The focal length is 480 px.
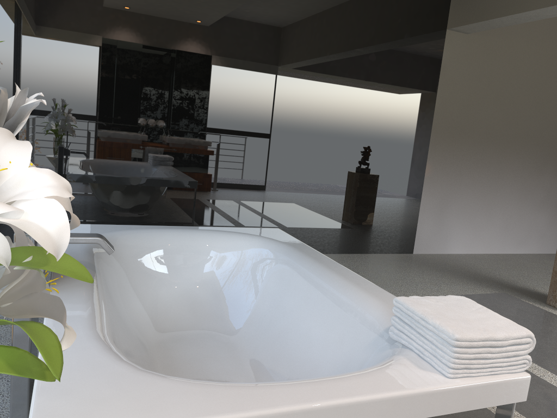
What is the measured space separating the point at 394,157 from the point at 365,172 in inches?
14.0

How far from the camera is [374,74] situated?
4594 millimetres

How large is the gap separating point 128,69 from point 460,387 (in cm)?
334

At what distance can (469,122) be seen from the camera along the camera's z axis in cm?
513

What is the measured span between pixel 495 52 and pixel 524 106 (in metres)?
0.74

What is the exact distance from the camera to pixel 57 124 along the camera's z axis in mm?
3635

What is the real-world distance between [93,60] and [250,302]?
2.28m

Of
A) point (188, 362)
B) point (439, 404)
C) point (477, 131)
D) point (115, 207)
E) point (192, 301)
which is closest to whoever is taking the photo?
point (439, 404)

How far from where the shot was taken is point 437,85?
4.89 metres

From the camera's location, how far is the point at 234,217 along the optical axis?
170 inches

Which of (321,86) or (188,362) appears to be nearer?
(188,362)

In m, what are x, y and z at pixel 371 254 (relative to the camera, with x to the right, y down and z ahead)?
(0.95, 0.52, 4.90)

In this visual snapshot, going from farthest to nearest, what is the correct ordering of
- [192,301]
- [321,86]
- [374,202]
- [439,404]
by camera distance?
[374,202] → [321,86] → [192,301] → [439,404]

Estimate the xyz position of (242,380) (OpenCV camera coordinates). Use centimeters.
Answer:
(-16, 78, 214)

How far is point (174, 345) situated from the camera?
2.41m

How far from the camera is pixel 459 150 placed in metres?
5.15

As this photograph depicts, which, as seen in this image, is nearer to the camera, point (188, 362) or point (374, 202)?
point (188, 362)

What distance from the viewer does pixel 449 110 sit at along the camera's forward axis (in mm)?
5005

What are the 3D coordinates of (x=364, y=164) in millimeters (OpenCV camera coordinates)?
(845, -387, 4729)

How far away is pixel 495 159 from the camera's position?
17.6 feet

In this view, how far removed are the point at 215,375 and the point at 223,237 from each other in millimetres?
906

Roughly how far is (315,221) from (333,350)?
2.69m
